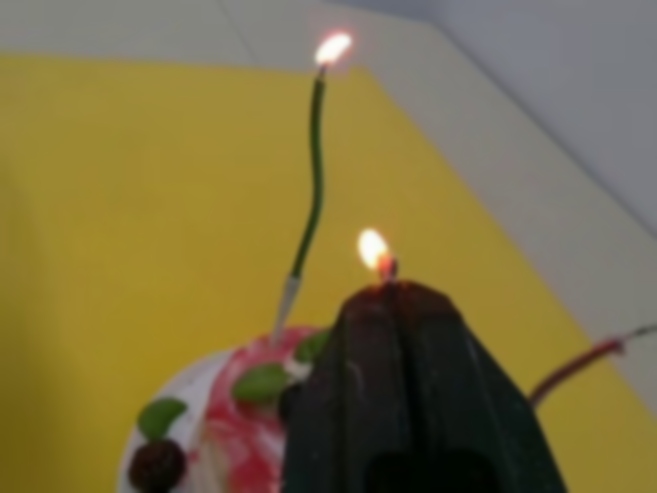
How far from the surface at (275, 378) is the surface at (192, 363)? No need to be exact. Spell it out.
Seventy-five millimetres.

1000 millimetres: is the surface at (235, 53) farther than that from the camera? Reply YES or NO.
NO.

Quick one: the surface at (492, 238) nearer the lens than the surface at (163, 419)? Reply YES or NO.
NO.

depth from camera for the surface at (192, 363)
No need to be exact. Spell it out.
Two hundred twenty millimetres.

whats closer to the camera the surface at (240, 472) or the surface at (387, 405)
The surface at (387, 405).

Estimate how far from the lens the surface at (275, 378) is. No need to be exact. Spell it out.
One hundred fifty-nine millimetres.

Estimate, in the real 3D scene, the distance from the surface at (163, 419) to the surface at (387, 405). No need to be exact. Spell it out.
One hundred sixty-four millimetres.

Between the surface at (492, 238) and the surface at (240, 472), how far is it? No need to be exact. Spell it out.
Three hundred fourteen millimetres.

